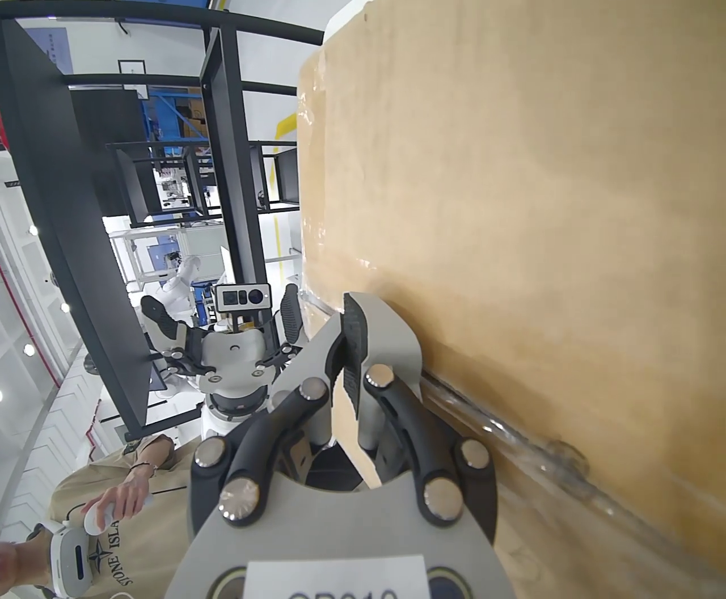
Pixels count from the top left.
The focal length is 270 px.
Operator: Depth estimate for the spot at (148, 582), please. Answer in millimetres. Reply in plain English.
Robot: In this image, the depth of the spot at (148, 582) is roughly 502 millimetres.
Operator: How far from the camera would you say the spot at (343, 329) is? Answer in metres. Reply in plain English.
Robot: The camera sees the spot at (343, 329) at a depth of 0.114 metres.
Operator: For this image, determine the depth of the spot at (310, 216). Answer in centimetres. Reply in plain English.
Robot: The spot at (310, 216) is at a depth of 16.9 centimetres.
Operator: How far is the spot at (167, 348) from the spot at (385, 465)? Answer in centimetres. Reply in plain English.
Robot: The estimated distance from the spot at (385, 465) to the spot at (167, 348) is 21.1 centimetres.
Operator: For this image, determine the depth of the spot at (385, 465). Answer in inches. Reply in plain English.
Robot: The spot at (385, 465) appears at a camera distance of 3.4 inches.
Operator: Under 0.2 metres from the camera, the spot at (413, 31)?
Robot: yes
